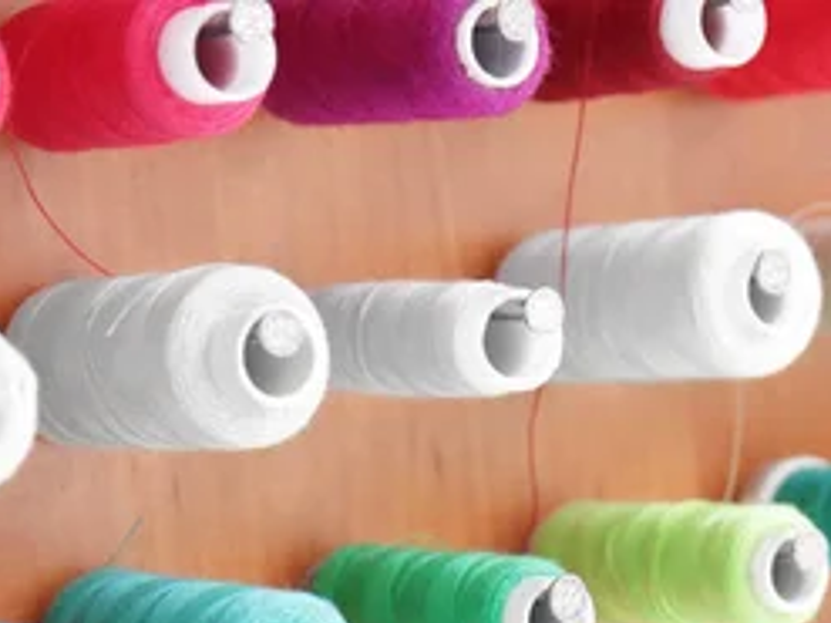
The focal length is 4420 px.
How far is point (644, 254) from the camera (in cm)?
82.2
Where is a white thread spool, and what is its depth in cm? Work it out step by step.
Pixel: (677, 298)
Endpoints: (502, 281), (822, 301)
Size in the image = √((822 - 502)² + (301 - 281)²) = 321 px
Actual size ≈ 5.9 cm
Depth = focal length · actual size / size in the image = 4420 · 5.9 / 321 = 81.2 cm
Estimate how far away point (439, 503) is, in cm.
85.6
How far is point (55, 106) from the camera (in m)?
0.761
